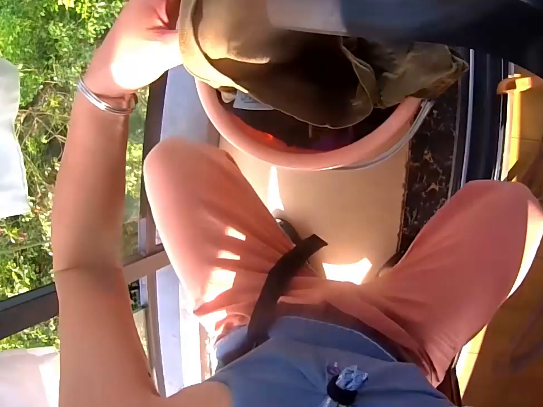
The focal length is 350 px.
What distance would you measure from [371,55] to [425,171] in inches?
14.01

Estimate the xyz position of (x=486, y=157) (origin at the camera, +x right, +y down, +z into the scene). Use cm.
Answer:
(41.5, -8.3, 57.2)

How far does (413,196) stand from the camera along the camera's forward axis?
0.659 meters

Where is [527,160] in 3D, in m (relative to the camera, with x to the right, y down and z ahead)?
(0.521, -0.078, 0.559)

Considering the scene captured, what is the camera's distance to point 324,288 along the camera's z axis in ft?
1.485

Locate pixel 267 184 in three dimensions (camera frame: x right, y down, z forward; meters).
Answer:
(-0.009, -0.042, 0.777)

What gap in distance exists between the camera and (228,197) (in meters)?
0.513

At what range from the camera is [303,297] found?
455mm

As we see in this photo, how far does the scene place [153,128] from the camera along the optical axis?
0.642 meters

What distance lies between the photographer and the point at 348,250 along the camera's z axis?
759 millimetres

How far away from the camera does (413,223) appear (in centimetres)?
66.5

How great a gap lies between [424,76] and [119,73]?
0.309 metres

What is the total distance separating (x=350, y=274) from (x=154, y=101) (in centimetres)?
54.3

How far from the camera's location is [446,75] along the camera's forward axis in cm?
33.0

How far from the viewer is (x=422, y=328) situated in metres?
0.409
